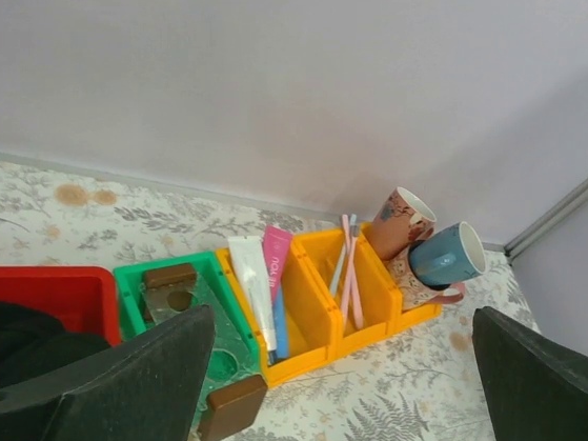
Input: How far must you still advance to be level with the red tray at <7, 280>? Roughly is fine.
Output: 18 cm
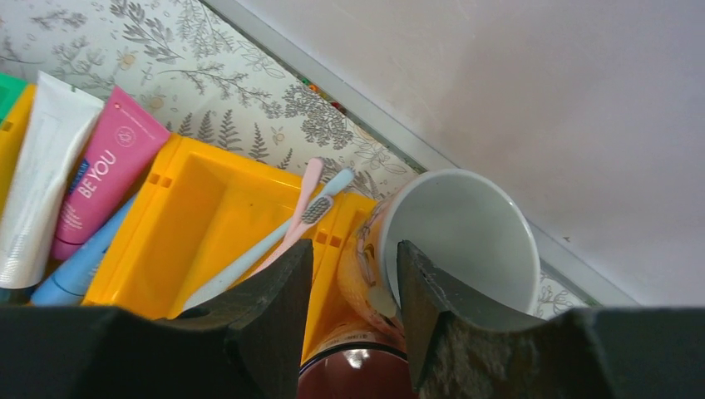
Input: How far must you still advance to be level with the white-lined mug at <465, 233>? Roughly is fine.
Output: 3 cm
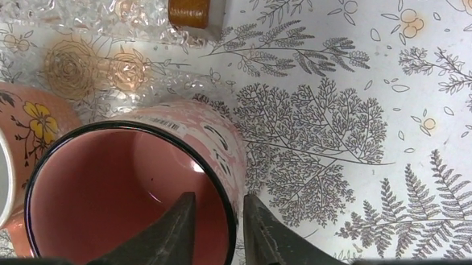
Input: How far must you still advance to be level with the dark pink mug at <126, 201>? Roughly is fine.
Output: 4 cm
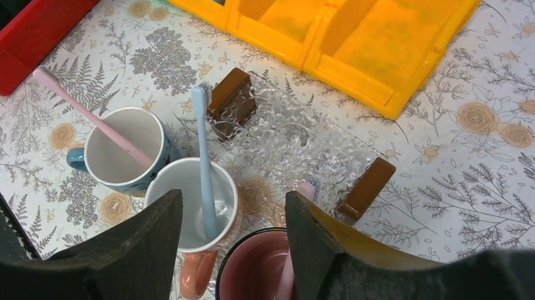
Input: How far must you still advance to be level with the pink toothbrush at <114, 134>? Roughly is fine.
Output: 14 cm
